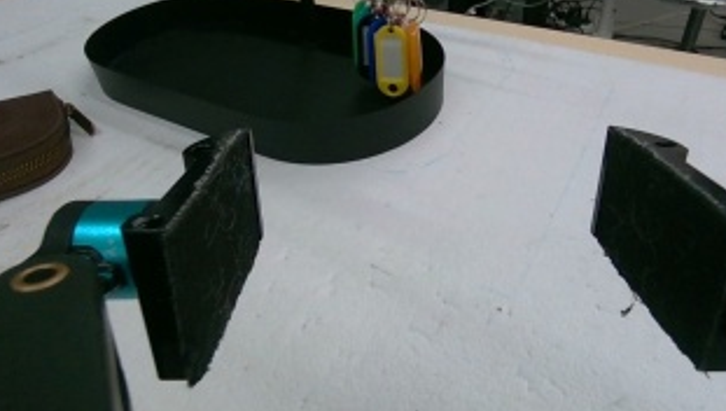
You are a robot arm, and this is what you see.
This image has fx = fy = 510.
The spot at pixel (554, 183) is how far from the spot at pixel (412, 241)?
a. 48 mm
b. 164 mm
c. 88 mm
c. 88 mm
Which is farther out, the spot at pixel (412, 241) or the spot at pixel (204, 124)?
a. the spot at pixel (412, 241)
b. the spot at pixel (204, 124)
b. the spot at pixel (204, 124)
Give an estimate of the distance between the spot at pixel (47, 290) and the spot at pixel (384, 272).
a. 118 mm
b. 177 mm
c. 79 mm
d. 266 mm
b. 177 mm
